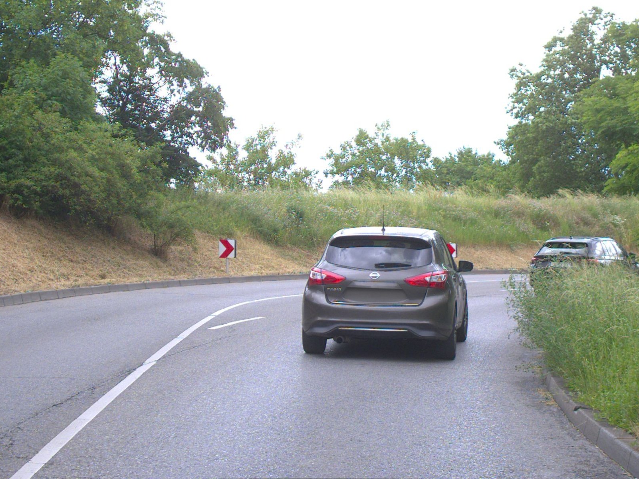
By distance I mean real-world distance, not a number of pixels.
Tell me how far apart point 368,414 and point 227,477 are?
10.2 ft

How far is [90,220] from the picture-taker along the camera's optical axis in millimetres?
35808

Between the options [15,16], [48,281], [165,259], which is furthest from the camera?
[15,16]

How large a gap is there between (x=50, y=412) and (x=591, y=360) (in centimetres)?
449

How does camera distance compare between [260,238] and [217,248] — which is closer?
[217,248]

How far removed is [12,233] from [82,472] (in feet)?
76.9

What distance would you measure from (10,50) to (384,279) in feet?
81.9

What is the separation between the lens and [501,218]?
187 ft

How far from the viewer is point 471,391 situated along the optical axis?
12840mm

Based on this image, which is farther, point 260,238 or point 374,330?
point 260,238

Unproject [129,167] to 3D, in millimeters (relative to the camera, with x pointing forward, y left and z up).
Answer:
(35508, 4943, 1876)

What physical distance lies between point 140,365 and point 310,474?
6272 millimetres

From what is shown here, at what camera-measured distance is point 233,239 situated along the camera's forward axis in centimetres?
3747

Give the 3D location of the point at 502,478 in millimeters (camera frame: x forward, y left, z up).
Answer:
(8492, -1132, -1472)

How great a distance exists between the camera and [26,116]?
107ft

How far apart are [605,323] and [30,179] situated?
22.6 meters

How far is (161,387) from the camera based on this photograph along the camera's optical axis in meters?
12.3

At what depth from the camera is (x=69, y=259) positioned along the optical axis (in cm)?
3205

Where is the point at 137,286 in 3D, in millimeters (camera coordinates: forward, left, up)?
(29620, 3947, -1002)

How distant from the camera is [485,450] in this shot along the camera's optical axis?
949 centimetres

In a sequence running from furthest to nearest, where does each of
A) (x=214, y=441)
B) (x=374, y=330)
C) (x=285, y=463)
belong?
(x=374, y=330) → (x=214, y=441) → (x=285, y=463)

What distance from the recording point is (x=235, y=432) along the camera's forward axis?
32.2ft

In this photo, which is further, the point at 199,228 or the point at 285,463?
the point at 199,228
